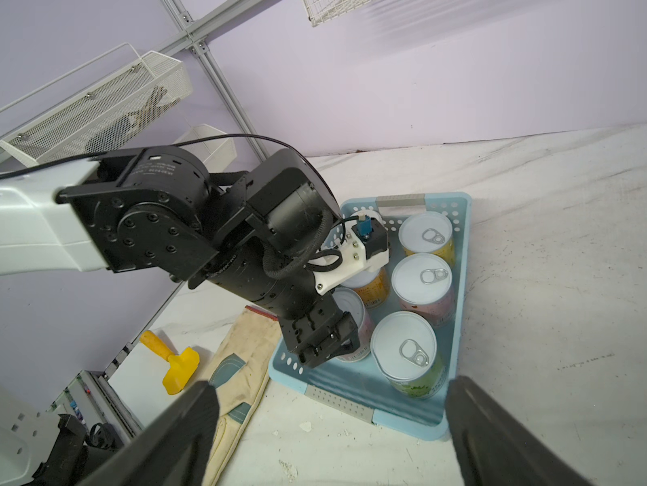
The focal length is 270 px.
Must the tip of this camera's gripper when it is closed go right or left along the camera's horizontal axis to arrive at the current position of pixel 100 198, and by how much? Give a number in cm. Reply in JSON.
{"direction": "left", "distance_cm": 13.3}

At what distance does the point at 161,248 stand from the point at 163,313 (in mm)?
569

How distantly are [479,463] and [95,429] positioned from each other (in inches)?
26.39

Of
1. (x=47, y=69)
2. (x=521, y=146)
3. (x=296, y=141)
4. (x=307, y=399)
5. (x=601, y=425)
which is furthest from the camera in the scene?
(x=296, y=141)

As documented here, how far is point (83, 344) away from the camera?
637 millimetres

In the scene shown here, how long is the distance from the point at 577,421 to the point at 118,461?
36.9cm

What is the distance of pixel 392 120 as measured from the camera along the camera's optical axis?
0.621 m

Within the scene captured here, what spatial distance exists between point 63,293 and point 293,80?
0.687m

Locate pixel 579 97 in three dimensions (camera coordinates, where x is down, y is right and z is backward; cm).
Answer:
(-22.4, 42.4, -43.6)

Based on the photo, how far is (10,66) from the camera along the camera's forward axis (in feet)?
1.646

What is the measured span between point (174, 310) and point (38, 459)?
333 mm

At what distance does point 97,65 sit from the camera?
23.25 inches

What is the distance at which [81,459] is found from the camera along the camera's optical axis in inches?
15.30

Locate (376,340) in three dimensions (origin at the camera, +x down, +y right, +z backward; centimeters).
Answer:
(10.9, 6.4, -32.9)

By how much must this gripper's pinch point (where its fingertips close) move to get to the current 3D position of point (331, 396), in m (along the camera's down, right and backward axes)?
(0.101, 0.007, -0.192)

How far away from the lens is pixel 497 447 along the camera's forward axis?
0.231ft

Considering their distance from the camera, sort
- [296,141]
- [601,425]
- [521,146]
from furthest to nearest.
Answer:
[296,141], [521,146], [601,425]

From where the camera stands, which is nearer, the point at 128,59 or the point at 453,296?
the point at 453,296

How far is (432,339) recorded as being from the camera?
300 mm

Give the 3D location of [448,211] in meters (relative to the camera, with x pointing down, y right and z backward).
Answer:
(-0.044, 0.189, -0.407)

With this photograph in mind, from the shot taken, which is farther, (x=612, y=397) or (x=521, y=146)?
(x=521, y=146)

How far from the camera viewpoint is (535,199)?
425 millimetres

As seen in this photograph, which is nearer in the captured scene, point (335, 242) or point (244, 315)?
point (335, 242)

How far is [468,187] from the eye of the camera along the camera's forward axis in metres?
0.499

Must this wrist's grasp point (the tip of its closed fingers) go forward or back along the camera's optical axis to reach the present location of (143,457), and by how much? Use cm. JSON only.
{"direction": "back", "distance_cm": 3.2}

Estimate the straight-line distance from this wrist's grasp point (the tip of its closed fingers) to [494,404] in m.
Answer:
0.050
